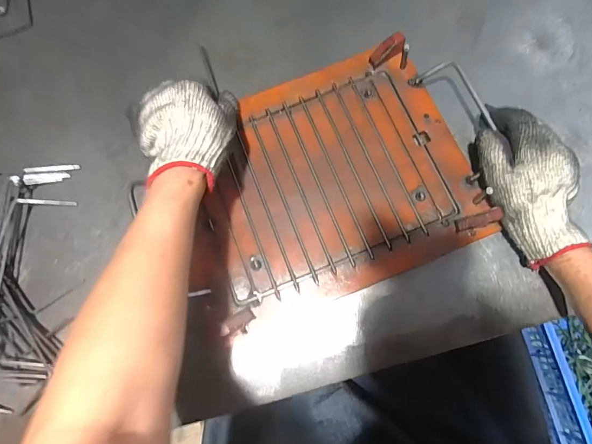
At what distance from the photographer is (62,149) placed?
17.66 inches

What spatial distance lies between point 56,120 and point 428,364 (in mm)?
535

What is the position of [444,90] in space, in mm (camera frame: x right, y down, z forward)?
(175, -155, 413)

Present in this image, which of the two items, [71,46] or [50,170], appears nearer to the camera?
[50,170]

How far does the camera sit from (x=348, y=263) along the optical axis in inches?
14.19

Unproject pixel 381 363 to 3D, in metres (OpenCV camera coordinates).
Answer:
(0.085, 0.139, 0.351)

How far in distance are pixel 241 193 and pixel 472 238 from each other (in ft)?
0.81

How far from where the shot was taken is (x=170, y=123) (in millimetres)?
335

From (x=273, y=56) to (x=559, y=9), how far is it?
14.22 inches

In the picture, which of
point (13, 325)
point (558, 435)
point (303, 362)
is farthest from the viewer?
point (558, 435)

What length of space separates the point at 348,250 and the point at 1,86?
0.48 metres

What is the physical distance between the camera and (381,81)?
40.5 centimetres

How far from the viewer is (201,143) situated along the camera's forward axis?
0.32m

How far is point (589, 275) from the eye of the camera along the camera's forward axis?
0.913ft

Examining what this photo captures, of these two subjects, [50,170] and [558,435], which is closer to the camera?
[50,170]

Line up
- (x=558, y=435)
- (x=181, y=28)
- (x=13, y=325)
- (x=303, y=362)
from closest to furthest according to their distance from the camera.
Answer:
(x=303, y=362) < (x=13, y=325) < (x=181, y=28) < (x=558, y=435)

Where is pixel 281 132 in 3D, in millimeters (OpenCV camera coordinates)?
(-15, -100, 408)

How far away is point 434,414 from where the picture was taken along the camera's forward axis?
411mm

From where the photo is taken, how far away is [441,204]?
363mm

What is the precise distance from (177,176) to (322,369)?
224 millimetres

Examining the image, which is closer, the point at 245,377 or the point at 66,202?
the point at 245,377

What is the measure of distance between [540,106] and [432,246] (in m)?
0.21

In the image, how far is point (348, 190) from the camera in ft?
1.25
